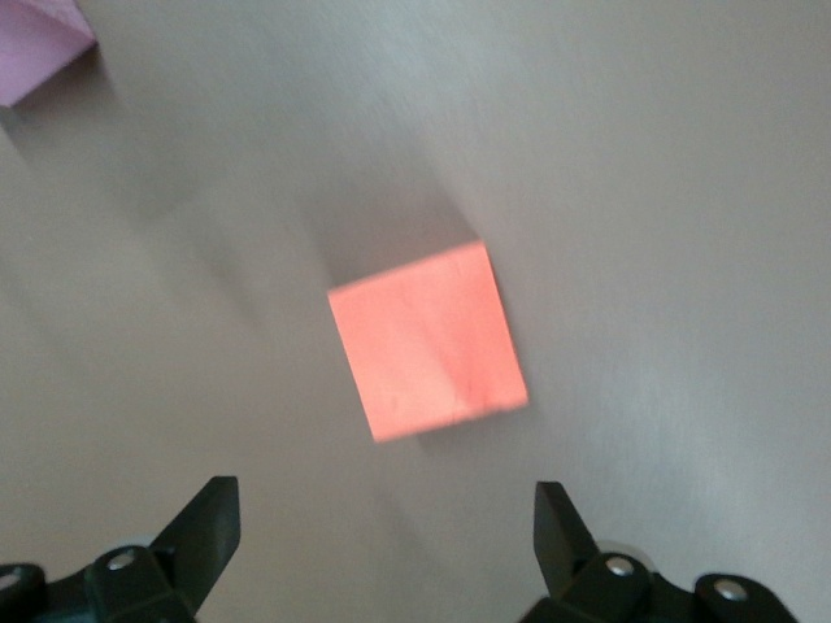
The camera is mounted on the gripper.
Which is nearer to bumping into the bottom border of the picture: the purple block at pixel (x=44, y=33) or the orange block at pixel (x=422, y=327)? Answer: the orange block
If a strip of tape covers one side edge of the picture far enough to hide the orange block at pixel (x=422, y=327) but not the purple block at pixel (x=44, y=33), which edge is it on: left or right? Answer: right
If you read the photo like a line of Hebrew text, does the purple block at pixel (x=44, y=33) come after or before the middle? Answer: after
